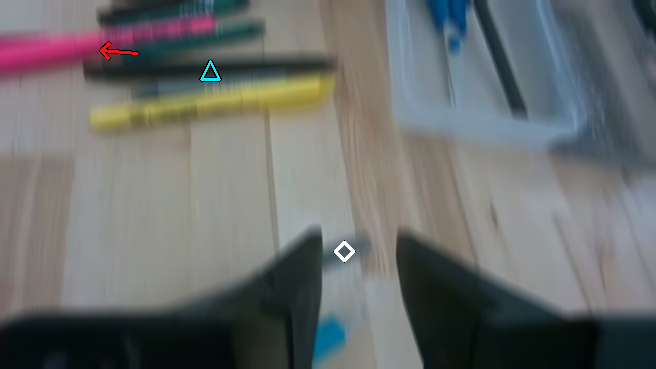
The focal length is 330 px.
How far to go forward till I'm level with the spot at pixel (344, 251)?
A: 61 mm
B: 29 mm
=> A
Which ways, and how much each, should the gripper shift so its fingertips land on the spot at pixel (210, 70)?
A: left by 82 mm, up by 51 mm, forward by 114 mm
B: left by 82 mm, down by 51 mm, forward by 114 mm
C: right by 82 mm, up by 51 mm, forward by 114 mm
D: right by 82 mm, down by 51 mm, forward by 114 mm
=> A
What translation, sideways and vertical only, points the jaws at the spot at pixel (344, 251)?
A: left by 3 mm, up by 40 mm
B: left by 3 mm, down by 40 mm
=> B
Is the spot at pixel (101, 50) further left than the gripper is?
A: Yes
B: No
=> A
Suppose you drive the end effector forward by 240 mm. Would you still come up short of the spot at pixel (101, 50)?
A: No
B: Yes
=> A
